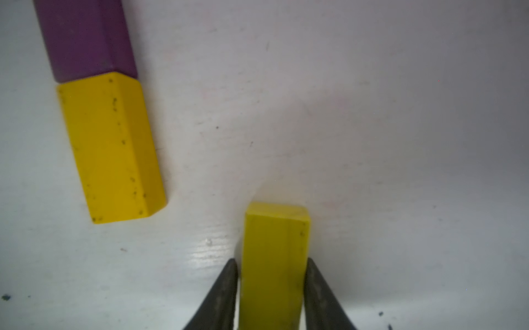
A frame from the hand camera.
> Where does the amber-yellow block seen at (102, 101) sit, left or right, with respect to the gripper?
left
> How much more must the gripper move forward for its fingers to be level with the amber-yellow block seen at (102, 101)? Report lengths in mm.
8 millimeters
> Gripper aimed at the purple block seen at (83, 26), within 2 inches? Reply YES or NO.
NO
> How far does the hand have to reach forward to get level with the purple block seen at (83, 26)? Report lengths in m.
0.017 meters
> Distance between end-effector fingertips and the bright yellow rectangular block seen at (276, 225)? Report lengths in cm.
3.4 centimeters
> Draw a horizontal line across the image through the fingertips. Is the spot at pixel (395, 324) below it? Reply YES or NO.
YES
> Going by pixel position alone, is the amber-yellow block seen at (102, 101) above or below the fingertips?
above
